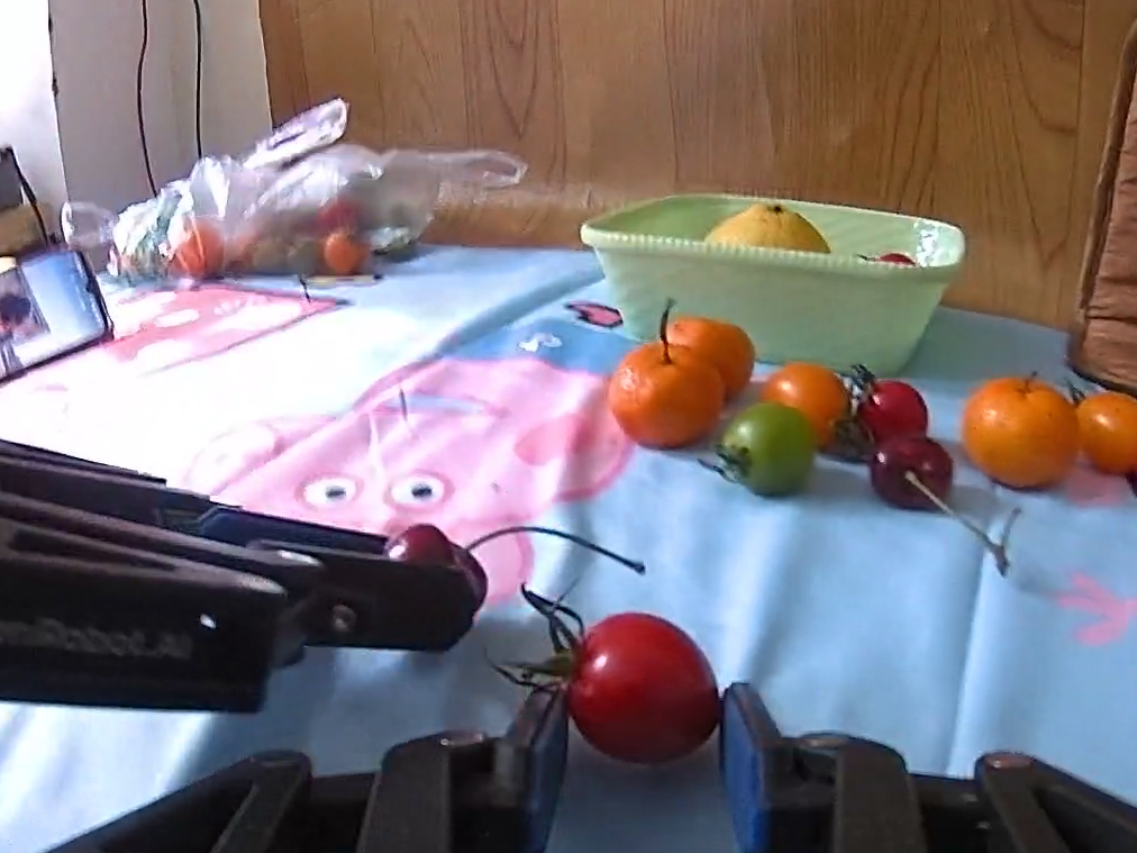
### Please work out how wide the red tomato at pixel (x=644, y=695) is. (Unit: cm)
~2.4 centimeters

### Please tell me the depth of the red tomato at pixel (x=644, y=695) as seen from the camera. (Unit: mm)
~127 millimeters

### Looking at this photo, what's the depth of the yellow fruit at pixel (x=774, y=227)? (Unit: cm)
~32.7 centimeters

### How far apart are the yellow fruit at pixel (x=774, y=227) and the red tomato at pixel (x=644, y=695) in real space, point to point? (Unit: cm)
~25.3 centimeters

